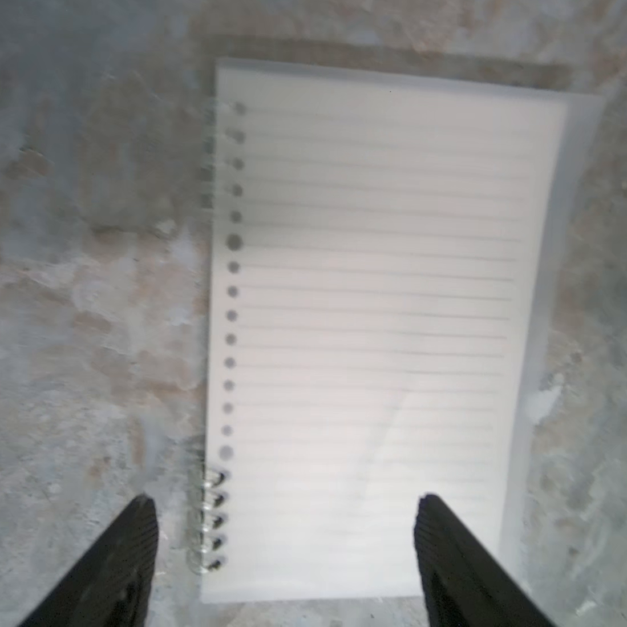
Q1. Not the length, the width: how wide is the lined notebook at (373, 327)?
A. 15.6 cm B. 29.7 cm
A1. A

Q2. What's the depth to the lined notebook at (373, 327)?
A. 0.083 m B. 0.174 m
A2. B

